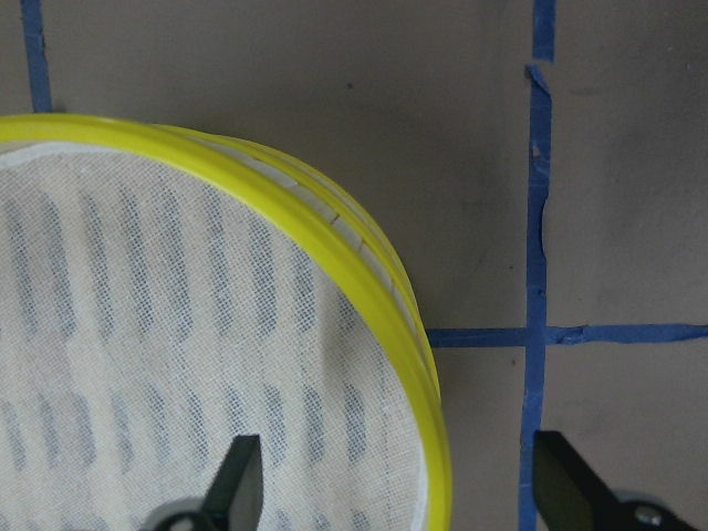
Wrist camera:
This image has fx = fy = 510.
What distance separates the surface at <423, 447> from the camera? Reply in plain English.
The distance from the camera to the surface at <423, 447> is 0.156 m.
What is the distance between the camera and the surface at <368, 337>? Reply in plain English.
The image puts the surface at <368, 337> at a depth of 0.174 m.
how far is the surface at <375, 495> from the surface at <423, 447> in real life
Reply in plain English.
Between the surface at <423, 447> and the surface at <375, 495>, the distance is 0.040 m.
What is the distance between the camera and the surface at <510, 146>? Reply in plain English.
The distance between the camera and the surface at <510, 146> comes out to 0.246 m.
